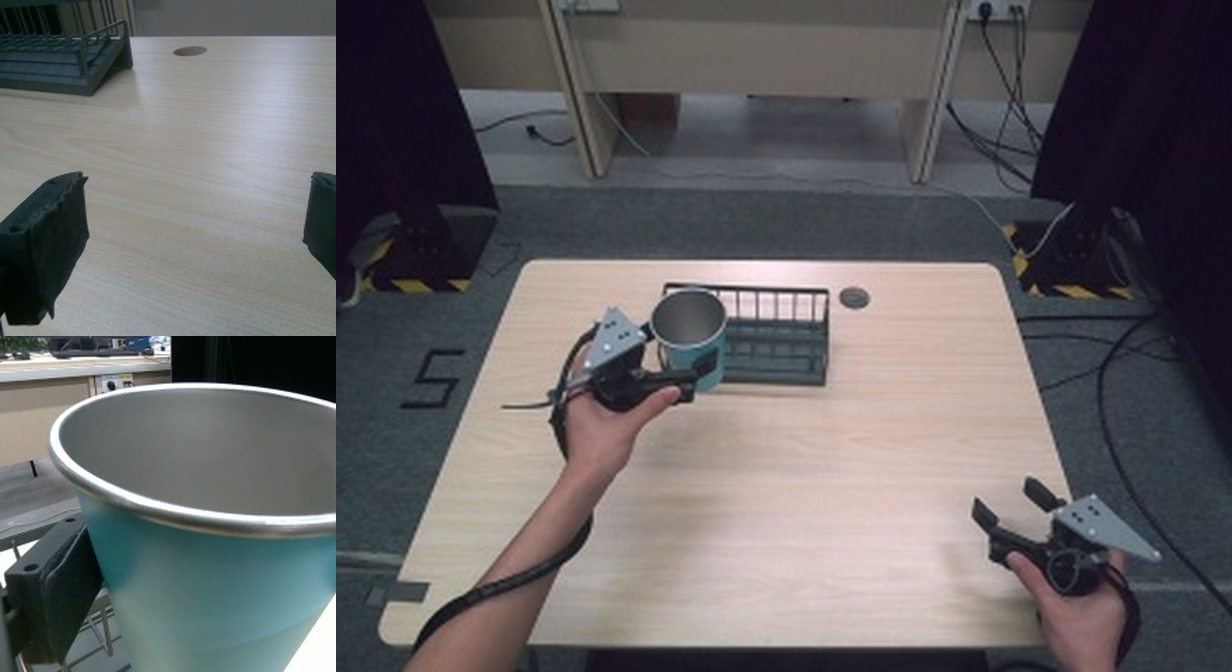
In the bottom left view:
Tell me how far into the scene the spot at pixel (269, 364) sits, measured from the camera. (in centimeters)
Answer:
111.8cm, roughly.
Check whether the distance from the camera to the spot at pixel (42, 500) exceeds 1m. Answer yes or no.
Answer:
Yes.
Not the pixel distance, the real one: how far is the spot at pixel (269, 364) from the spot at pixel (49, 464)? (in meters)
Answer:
Around 1.751m, point to point.
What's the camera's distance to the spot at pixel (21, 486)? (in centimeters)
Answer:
About 201.3cm from the camera.
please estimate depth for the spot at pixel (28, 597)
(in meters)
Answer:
Roughly 0.067m from the viewpoint.
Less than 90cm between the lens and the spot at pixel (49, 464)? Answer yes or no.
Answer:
No.
